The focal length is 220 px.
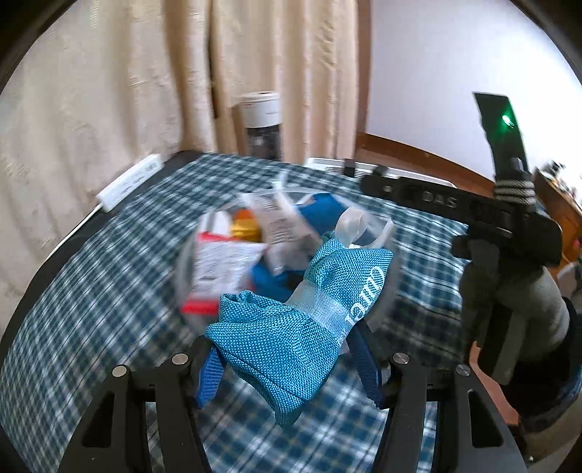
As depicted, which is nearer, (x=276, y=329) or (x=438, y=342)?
(x=276, y=329)

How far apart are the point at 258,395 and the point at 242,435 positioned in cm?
3.9

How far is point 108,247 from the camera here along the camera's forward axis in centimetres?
28.2

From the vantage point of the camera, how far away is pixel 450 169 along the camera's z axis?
6.340 feet

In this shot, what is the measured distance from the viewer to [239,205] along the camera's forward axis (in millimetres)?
275

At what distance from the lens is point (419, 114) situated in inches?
67.49

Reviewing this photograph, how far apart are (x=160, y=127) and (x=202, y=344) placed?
566 mm

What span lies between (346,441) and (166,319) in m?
0.205

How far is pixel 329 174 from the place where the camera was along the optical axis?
37.4 centimetres

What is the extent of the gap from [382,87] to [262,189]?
2.329 meters

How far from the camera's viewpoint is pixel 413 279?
0.224 metres

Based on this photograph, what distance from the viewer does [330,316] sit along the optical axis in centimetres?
8.9

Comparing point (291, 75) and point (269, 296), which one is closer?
point (269, 296)

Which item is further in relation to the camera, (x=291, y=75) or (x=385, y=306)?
(x=291, y=75)

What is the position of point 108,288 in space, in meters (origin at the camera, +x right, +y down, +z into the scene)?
(-0.252, 0.044, 0.229)

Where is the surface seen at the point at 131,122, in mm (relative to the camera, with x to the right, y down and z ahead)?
(-357, -297, 335)

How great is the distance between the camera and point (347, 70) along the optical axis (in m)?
0.858
